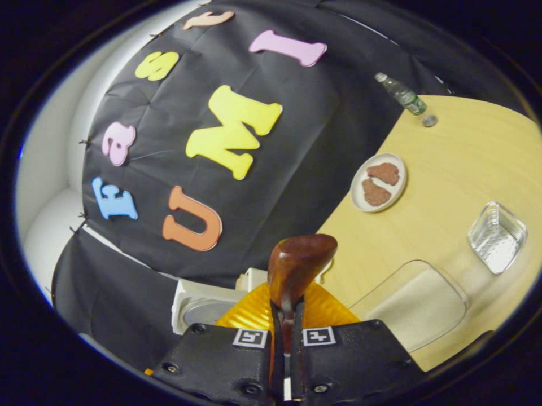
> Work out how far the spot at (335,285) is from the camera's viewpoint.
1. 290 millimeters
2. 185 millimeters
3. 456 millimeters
3
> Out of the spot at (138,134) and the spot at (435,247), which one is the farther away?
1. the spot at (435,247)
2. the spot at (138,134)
2
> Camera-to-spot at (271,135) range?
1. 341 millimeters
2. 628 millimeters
2
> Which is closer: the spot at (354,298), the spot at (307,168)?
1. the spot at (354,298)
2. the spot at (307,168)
1
